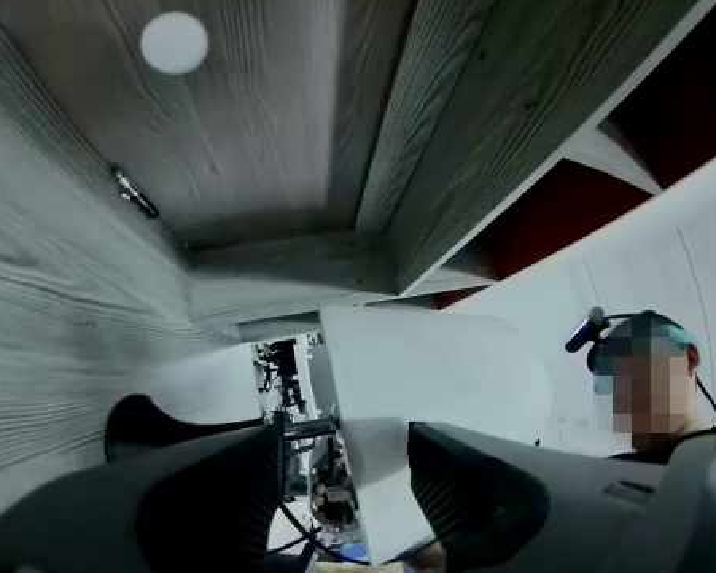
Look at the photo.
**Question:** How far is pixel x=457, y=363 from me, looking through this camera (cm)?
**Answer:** 12.1 cm

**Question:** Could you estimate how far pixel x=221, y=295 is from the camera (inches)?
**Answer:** 14.7 in

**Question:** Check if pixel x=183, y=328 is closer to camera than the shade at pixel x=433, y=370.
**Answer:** Nope

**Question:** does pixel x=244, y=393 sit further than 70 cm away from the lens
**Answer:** Nope

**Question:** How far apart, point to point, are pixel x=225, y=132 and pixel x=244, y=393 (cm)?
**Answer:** 58.7 cm

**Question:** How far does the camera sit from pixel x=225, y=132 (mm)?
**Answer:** 200 mm

